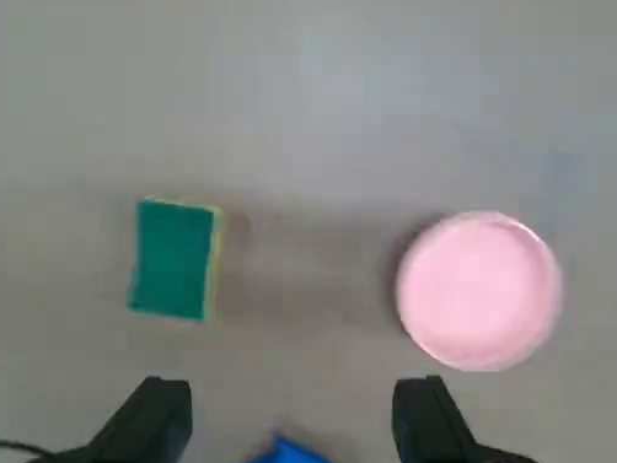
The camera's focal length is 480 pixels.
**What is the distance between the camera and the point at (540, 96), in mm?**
417 mm

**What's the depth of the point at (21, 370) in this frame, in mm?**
466 mm

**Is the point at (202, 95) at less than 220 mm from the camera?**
no

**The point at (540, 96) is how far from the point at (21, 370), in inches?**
21.7 in

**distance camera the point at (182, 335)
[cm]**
45.9 cm

